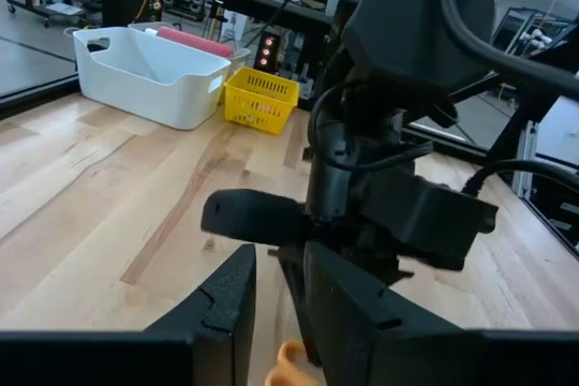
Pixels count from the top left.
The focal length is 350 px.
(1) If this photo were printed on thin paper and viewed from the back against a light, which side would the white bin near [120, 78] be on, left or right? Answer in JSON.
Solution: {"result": "right"}
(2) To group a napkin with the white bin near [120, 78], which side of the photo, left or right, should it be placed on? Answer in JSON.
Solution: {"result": "left"}
